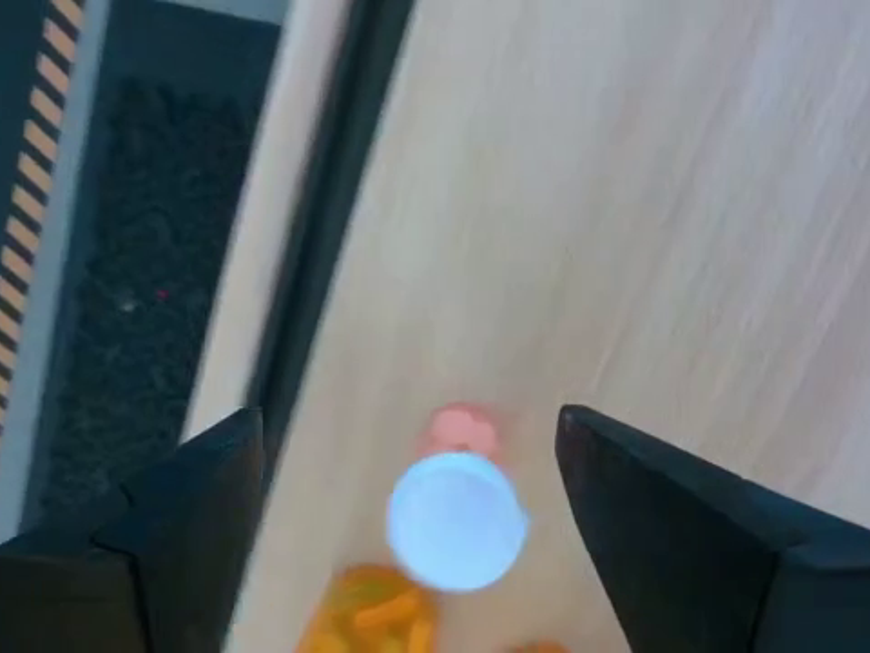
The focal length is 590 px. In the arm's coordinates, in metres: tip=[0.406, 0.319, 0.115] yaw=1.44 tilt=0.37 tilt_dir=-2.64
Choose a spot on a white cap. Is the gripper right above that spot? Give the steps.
White cap: pixel (455, 517)
Spot straight below the gripper: (439, 386)
Offset right in the picture ~ 0.009 m
Offset up in the picture ~ -0.016 m
Picture right, in the arm's axes = (cos(yaw), sin(yaw)) = (cos(1.44), sin(1.44)) = (0.130, 0.991)
Picture up, in the arm's axes = (-sin(yaw), cos(yaw)) = (-0.991, 0.130)
Move = offset right * picture right + offset up * picture up = 0.009 * (0.130, 0.991) + (-0.016) * (-0.991, 0.130) = (0.017, 0.007) m
Target = tip + move = (0.406, 0.319) + (0.017, 0.007) = (0.423, 0.326) m
Length of the move = sqrt(0.017**2 + 0.007**2) = 0.018 m
Lined up (within 0.02 m)? 0.018 < 0.02, so yes
